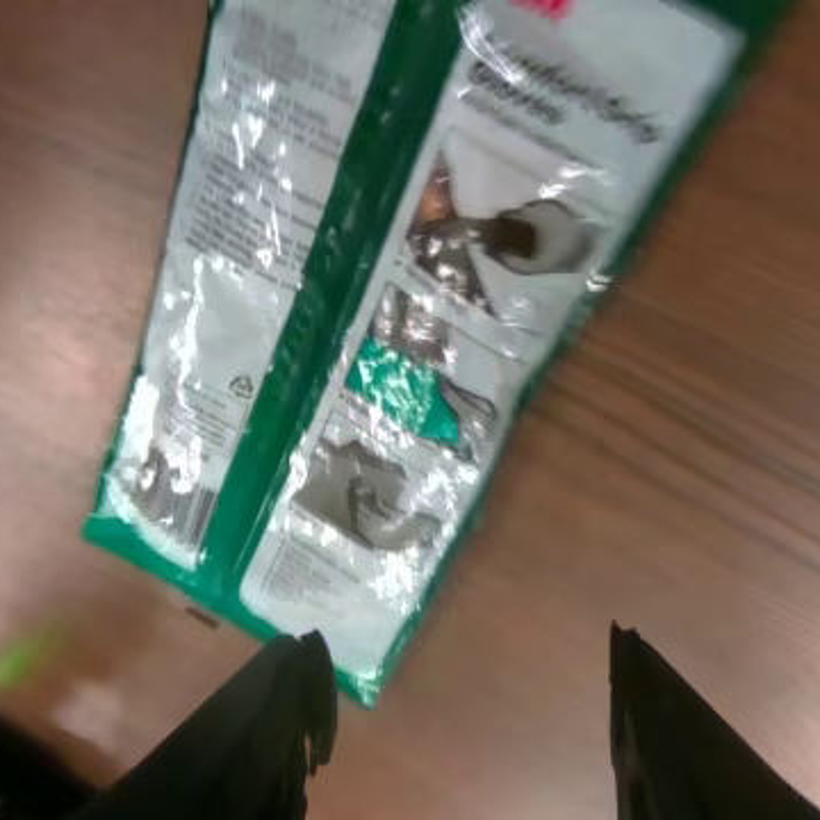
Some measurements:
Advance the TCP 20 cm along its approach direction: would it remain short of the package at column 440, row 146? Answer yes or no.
No
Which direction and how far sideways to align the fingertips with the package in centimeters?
Left 0.4 cm
